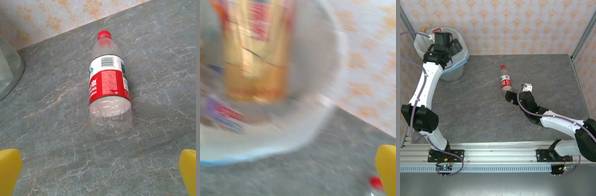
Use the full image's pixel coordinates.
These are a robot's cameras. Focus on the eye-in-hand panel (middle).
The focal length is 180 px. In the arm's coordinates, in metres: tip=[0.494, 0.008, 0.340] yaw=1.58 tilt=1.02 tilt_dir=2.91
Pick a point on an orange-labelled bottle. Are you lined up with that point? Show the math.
Orange-labelled bottle: pixel (257, 45)
Spot straight below the gripper: (229, 181)
Offset right in the picture ≈ -0.017 m (as if seen from straight overhead; perspective puts the point's pixel right of the landing spot)
Offset up in the picture ≈ 0.089 m
Picture right, in the arm's axes = (cos(yaw), sin(yaw)) = (cos(1.58), sin(1.58)) = (-0.009, 1.000)
Picture up, in the arm's axes = (-sin(yaw), cos(yaw)) = (-1.000, -0.009)
Move = offset right × picture right + offset up × picture up = -0.017 × (-0.009, 1.000) + 0.089 × (-1.000, -0.009) = (-0.089, -0.018) m
New position = tip + move = (0.494, 0.008) + (-0.089, -0.018) = (0.405, -0.010) m
Length of the move = √((-0.089)² + (-0.018)²) = 0.091 m
Lined up (within 0.02 m)? 0.091 ≥ 0.02, so no
